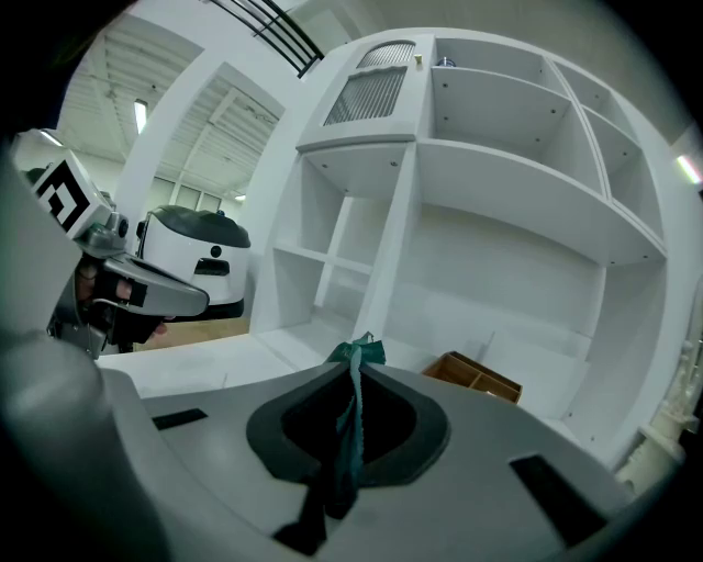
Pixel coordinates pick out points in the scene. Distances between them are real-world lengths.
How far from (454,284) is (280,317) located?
513 millimetres

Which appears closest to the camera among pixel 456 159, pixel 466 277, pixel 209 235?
pixel 456 159

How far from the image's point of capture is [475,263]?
0.418 metres

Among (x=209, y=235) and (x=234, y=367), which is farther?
(x=209, y=235)

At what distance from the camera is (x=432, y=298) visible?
46.9 cm

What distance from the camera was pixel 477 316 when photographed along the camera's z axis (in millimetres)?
406

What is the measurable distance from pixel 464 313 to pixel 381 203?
0.450 m

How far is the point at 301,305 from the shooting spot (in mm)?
520

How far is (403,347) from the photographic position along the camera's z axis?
46.9 cm

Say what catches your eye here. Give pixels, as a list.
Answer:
- crumpled green wrapper (355, 408)

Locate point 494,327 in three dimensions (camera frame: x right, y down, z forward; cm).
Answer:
(40.4, 13.3, 38.0)

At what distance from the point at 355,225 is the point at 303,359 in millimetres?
477

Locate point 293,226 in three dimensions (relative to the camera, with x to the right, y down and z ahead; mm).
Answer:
(-152, -141, 406)

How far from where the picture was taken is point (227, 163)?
7.880 ft

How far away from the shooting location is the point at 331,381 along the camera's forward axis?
3.03 inches

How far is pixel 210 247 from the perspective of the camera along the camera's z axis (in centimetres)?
57.5

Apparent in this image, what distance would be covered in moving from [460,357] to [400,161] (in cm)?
47.1
